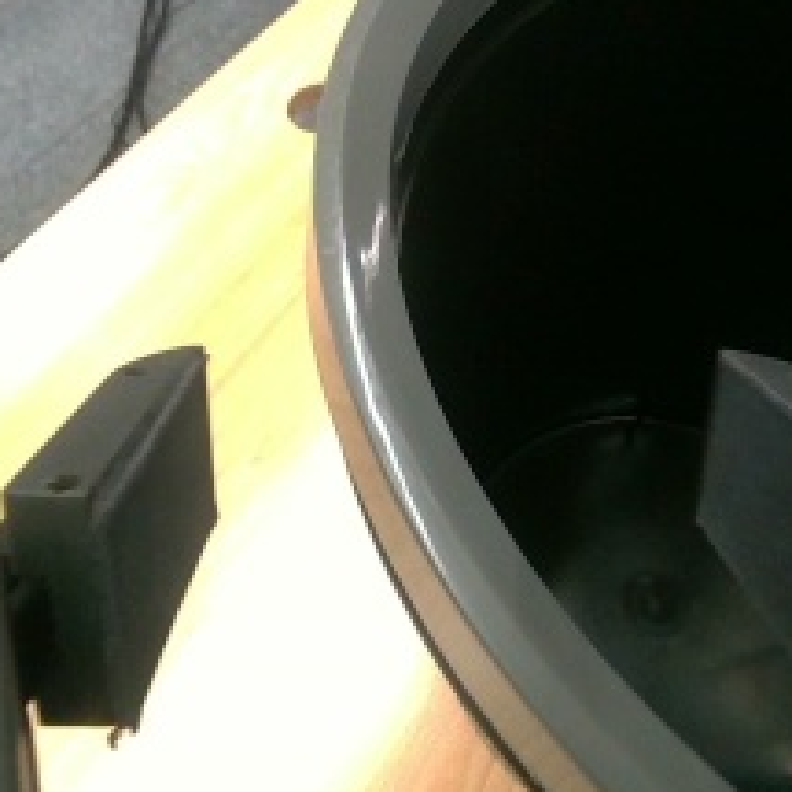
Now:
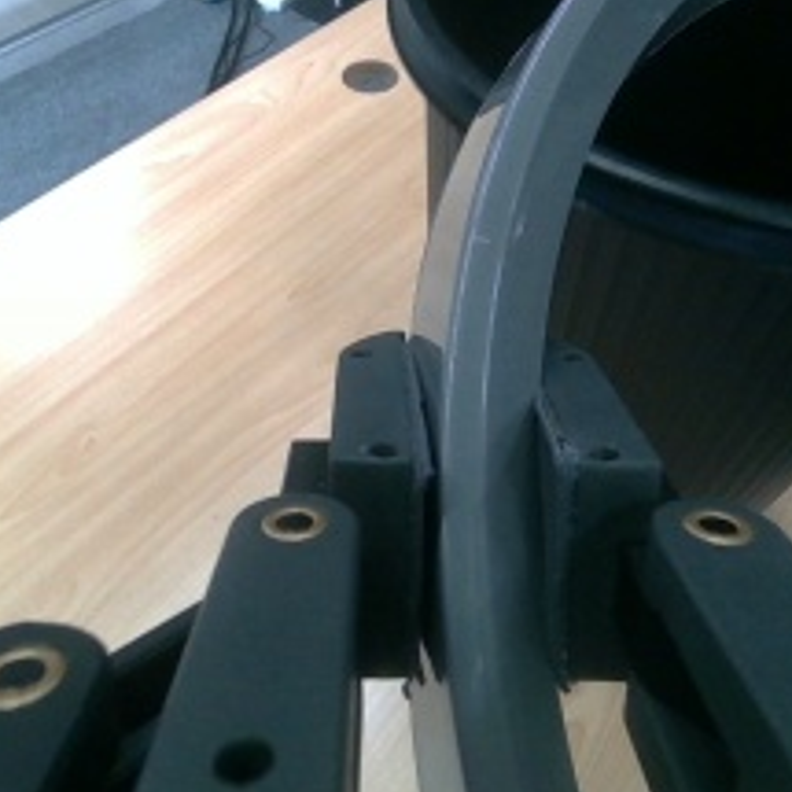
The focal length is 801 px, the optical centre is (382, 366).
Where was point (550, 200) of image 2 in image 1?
moved
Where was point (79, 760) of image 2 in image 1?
on the gripper
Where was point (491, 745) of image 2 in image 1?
moved
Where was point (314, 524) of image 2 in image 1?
on the gripper
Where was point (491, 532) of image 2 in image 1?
moved
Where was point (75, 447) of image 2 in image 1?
out of view
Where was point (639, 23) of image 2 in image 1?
moved
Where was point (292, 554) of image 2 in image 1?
on the gripper
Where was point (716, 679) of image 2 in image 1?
on the gripper
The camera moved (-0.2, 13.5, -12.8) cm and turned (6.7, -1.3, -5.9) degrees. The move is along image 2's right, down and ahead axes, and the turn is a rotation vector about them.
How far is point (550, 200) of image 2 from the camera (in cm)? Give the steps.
Match in image 1: it moved, so can't triangulate
Estimated depth ≈ 9.2 cm
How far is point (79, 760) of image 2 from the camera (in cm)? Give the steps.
Match in image 1: it moves with the camera, so can't triangulate
Estimated depth ≈ 5.5 cm
